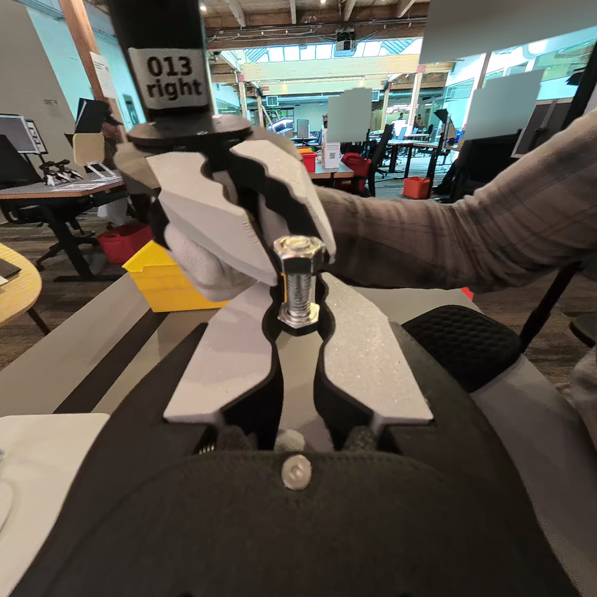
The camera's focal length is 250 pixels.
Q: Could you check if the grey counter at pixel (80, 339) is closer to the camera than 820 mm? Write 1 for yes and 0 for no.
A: 1
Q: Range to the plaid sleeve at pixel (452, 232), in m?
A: 0.281 m.
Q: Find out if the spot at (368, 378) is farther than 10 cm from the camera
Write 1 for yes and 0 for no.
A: 0
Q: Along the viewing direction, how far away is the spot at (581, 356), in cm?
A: 129.7 cm.
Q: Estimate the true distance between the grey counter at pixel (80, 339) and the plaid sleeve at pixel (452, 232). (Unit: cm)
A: 57.2 cm.
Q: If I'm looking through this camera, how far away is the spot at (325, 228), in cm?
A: 9.3 cm.
